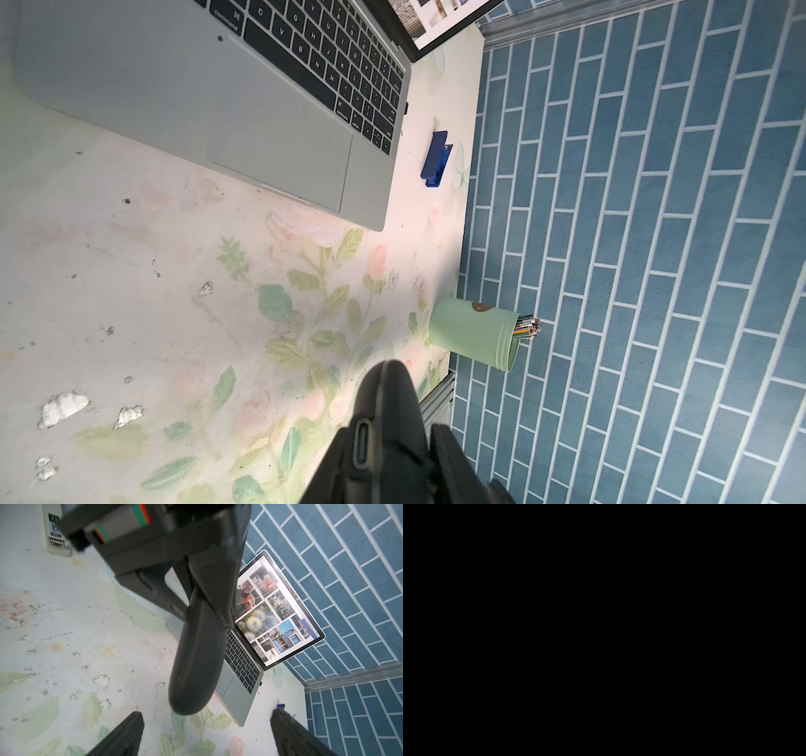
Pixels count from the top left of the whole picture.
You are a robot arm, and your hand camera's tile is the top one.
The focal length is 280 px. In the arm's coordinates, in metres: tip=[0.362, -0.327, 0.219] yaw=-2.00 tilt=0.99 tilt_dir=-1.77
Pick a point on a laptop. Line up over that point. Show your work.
Laptop: at (143, 101)
Where the gripper would land: (163, 303)
Error right in the image: about 0.011 m (measured in the arm's xy plane; from this camera angle, the point appears left of the landing spot)
Error up in the image: about 0.122 m
Image right, in the arm's axes = (cos(yaw), sin(yaw)) = (cos(-2.00), sin(-2.00)) = (-0.416, -0.909)
Image up, in the arm's axes = (-sin(yaw), cos(yaw)) = (0.909, -0.416)
Move = error right * image right + error up * image up = 0.011 * (-0.416, -0.909) + 0.122 * (0.909, -0.416) = (0.106, -0.061) m
Target = tip + move = (0.362, -0.327) + (0.106, -0.061) = (0.468, -0.388) m
Distance to move = sqrt(0.106^2 + (-0.061)^2) = 0.122 m
Lined up already (within 0.02 m)? 0.122 >= 0.02, so no
